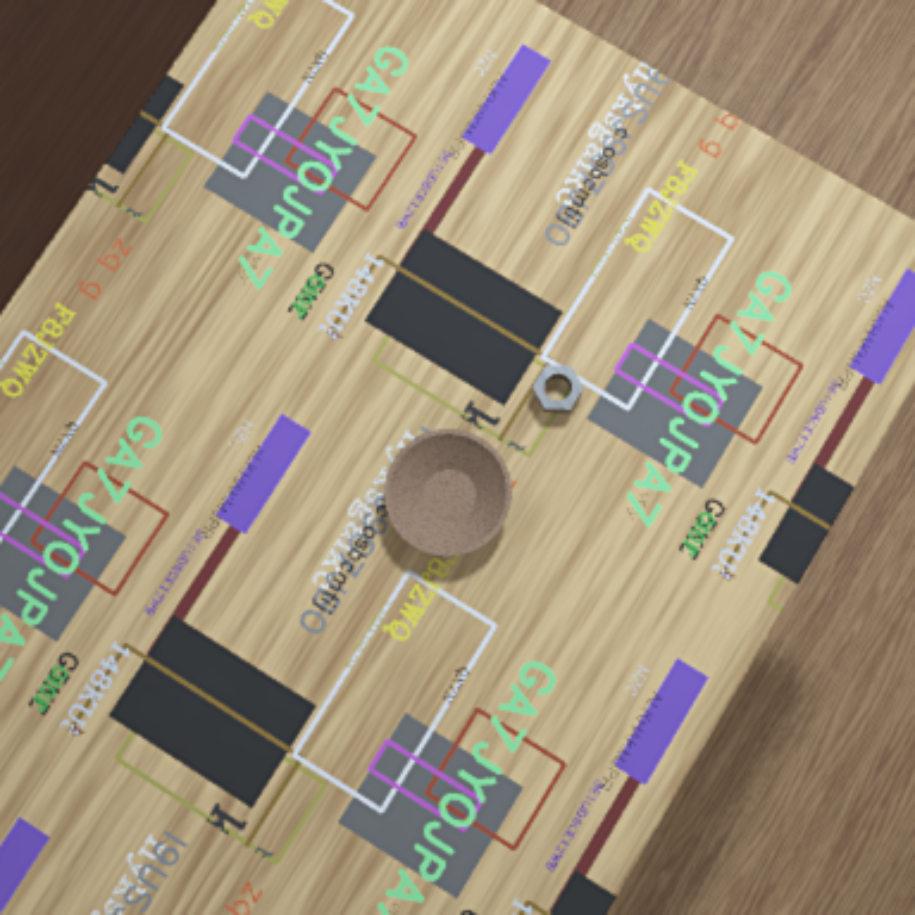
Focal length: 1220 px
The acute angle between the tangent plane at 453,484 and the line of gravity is 89°.
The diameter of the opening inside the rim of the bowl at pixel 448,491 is 83 mm.
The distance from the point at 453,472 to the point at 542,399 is 84 mm.
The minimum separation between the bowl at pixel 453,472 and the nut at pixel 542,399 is 48 mm.
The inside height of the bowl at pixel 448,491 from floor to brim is 24 mm.
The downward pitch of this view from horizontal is 82°.
